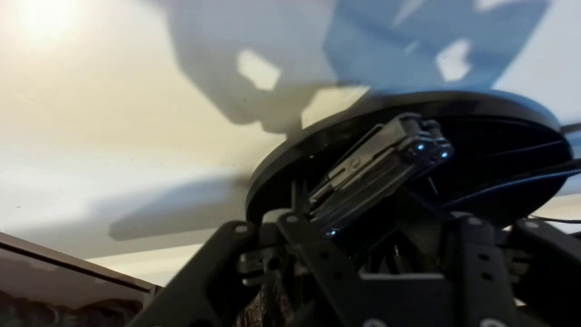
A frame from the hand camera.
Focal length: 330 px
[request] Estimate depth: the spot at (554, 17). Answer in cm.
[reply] approx. 13.2 centimeters
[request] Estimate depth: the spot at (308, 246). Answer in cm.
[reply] approx. 10.1 centimeters
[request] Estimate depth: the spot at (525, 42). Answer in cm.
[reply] approx. 14.0 centimeters
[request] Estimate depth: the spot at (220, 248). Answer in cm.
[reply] approx. 10.6 centimeters
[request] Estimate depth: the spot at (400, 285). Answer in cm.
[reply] approx. 9.3 centimeters
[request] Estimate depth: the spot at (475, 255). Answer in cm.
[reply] approx. 9.5 centimeters
